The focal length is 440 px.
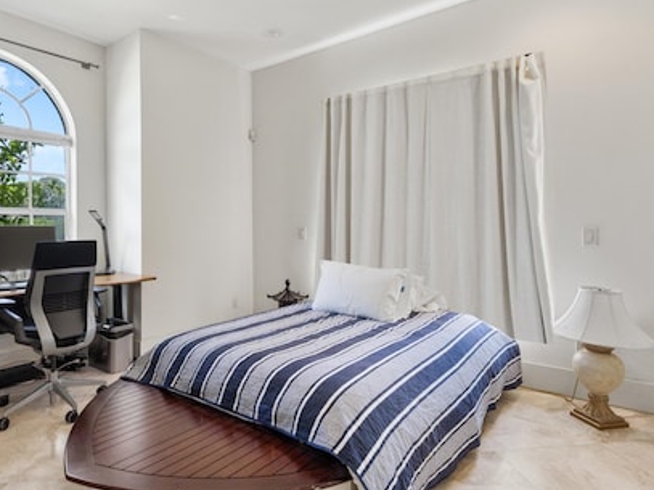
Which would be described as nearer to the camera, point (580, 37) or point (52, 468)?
point (52, 468)

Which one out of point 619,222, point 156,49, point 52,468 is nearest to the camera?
point 52,468

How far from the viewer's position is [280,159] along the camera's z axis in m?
4.52

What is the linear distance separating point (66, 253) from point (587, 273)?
3.35 metres

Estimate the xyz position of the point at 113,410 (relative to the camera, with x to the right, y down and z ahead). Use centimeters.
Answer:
(-101, 77, 203)

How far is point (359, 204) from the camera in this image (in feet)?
13.0

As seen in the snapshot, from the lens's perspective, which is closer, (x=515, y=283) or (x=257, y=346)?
(x=257, y=346)

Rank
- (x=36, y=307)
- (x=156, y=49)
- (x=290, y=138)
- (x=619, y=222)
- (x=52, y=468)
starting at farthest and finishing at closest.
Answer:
(x=290, y=138)
(x=156, y=49)
(x=619, y=222)
(x=36, y=307)
(x=52, y=468)

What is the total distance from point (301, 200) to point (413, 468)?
9.77 feet

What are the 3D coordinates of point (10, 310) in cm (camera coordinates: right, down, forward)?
(-207, 43, 270)

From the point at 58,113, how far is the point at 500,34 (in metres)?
3.69

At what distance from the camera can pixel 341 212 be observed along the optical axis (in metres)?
4.00

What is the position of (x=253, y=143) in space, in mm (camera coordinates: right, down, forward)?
(-826, -1109, 4712)

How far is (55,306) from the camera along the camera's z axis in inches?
105

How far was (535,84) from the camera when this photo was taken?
10.4 feet

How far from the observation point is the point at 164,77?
380cm

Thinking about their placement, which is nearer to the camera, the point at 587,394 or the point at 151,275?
the point at 587,394

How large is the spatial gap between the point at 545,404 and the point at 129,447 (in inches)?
101

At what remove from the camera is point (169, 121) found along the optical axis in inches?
152

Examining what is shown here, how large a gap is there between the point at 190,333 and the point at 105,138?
8.15 feet

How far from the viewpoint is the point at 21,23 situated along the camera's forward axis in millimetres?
3276

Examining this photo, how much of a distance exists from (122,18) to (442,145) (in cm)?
277

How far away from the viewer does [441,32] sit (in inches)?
140
